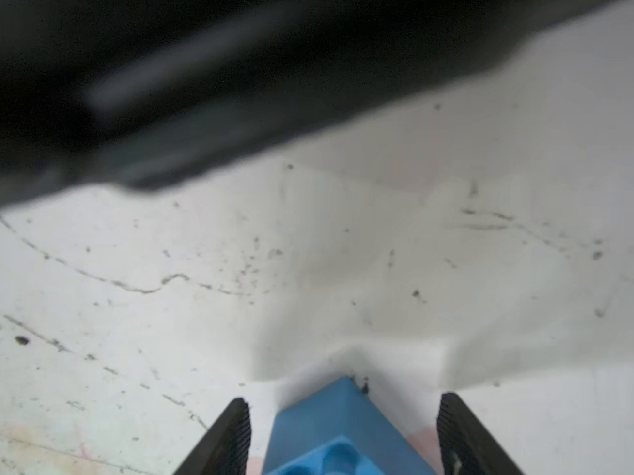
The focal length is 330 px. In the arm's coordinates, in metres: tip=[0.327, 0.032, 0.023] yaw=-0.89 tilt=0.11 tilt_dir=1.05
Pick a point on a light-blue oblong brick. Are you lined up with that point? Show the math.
Light-blue oblong brick: pixel (333, 445)
Where the gripper would land: (343, 413)
Error right in the image ≈ -0.002 m
Error up in the image ≈ -0.002 m
Image right, in the arm's axes = (cos(yaw), sin(yaw)) = (cos(-0.89), sin(-0.89)) = (0.629, -0.777)
Image up, in the arm's axes = (-sin(yaw), cos(yaw)) = (0.777, 0.629)
Move = error right · image right + error up · image up = -0.002 · (0.629, -0.777) + (-0.002) · (0.777, 0.629) = (-0.003, 0.000) m
Goal = tip + move = (0.327, 0.032) + (-0.003, 0.000) = (0.324, 0.032) m
Length of the move = √((-0.003)² + 0.000²) = 0.003 m
Lined up (within 0.02 m)? 0.003 < 0.02, so yes
